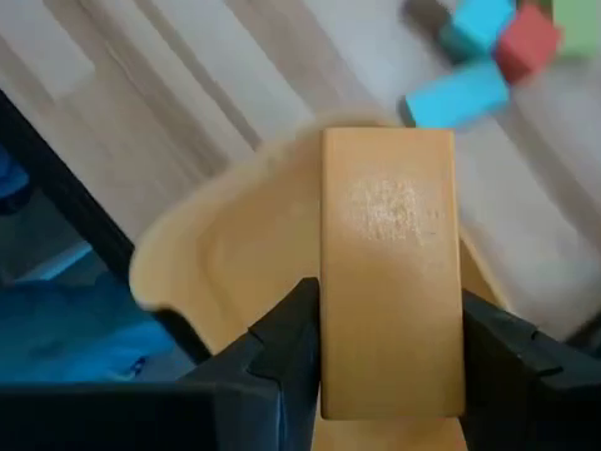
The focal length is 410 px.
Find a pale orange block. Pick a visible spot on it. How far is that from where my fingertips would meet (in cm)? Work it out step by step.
Where the fingertips would meet: pixel (381, 299), depth ~ 10.9 cm
Pale orange block: pixel (392, 323), depth ~ 8.5 cm
Forward = object depth - fingertip depth = 8.5 - 10.9 = -2.4 cm
Right of the fingertips ~ 0.0 cm
Down from the fingertips ~ 0.1 cm
Straight-line distance = sqrt(forward**2 + right**2 + down**2) = sqrt((-2.4)**2 + 0.0**2 + 0.1**2) = 2.4 cm
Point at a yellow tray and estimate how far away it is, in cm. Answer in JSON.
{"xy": [228, 251], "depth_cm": 25.4}
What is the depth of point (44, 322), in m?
0.456
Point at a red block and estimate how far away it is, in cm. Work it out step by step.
Pixel: (526, 50)
Edge pixels: (507, 28), (545, 67)
Size in the image = sqrt((545 - 507)**2 + (67 - 28)**2) = 54 px
Actual size ~ 3.2 cm
Depth = focal length * actual size / size in the image = 410 * 3.2 / 54 = 24.3 cm
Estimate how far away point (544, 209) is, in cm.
26.7
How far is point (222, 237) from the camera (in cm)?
25.2
